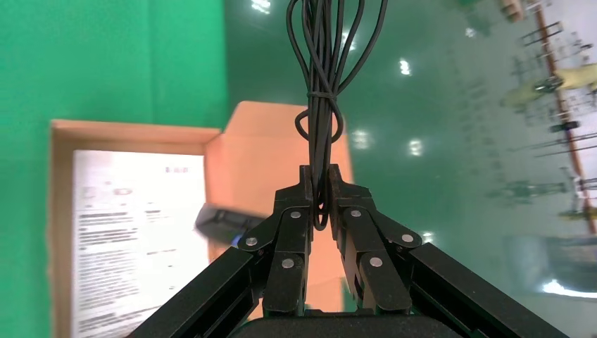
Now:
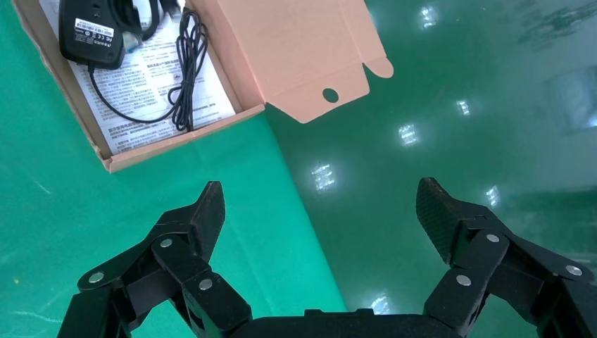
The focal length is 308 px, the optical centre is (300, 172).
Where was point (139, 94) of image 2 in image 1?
[126, 282]
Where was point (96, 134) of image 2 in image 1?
[65, 326]
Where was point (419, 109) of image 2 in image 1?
hidden
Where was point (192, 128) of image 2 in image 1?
hidden
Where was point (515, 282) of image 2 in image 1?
on the gripper
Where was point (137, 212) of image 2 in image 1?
out of view
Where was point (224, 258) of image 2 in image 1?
out of view
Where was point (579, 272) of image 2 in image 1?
on the gripper
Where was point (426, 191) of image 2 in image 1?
on the gripper
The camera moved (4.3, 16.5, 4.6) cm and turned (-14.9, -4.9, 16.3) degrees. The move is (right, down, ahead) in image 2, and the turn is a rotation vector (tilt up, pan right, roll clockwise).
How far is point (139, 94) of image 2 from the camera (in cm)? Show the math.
In image 1: (126, 282)
Lens distortion: small
Corrected for the turn = (126, 282) rotated by (14.9, 4.9, -16.3) degrees = (192, 232)
Shift in y = 232 − 94 = 138 px
Pixels from centre = 232 − 172 = 60 px
Depth = (focal length × move down − pixels from centre × move ahead) ÷ shift = (308 × 16.5 − 60 × 4.6) ÷ 138 = (5082 − 276) ÷ 138 = 4806 ÷ 138 = 34.8 cm
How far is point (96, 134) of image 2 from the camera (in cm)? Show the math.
In image 1: (65, 326)
Lens distortion: small
Corrected for the turn = (65, 326) rotated by (14.9, 4.9, -16.3) degrees = (159, 277)
Shift in y = 277 − 134 = 143 px
Pixels from centre = 277 − 172 = 105 px
Depth = (focal length × move down − pixels from centre × move ahead) ÷ shift = (308 × 16.5 − 105 × 4.6) ÷ 143 = (5082 − 483) ÷ 143 = 4599 ÷ 143 = 32.2 cm
